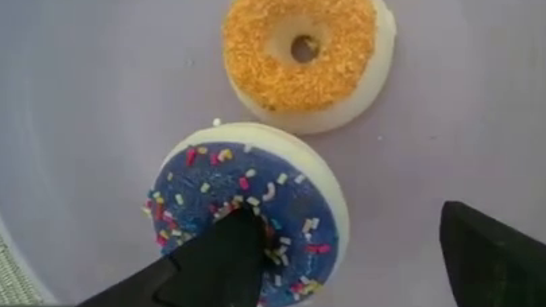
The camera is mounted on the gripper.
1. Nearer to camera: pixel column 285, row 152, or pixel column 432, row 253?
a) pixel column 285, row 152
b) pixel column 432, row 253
a
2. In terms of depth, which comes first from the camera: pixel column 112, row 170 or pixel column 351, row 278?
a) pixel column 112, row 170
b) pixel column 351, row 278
b
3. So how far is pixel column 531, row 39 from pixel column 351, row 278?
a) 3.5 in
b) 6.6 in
a
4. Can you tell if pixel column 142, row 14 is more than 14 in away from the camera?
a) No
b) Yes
a
